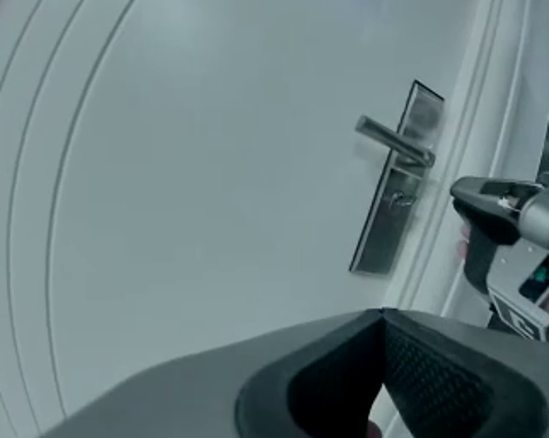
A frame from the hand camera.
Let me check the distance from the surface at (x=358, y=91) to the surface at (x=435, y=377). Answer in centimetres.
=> 37
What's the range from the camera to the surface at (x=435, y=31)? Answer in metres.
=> 0.32
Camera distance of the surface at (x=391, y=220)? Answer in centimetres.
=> 38
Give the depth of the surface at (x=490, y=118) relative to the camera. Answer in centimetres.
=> 31
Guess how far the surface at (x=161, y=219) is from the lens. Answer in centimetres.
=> 35
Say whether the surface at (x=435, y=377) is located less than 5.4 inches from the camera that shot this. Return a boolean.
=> True
